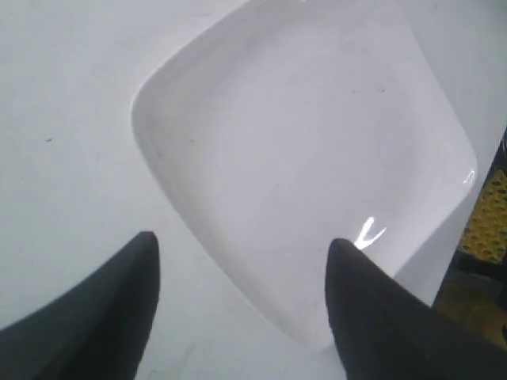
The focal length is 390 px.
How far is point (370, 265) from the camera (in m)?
0.10
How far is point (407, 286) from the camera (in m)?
0.33
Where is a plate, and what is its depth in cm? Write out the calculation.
Pixel: (317, 142)
Endpoints: (221, 22), (405, 262)
Span in pixels = sqrt((405 - 221)^2 + (262 - 22)^2) = 302 px
Actual span: about 23.7 cm
Depth = focal length * actual span / span in pixels = 390 * 23.7 / 302 = 30.6 cm
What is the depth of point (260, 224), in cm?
27.8
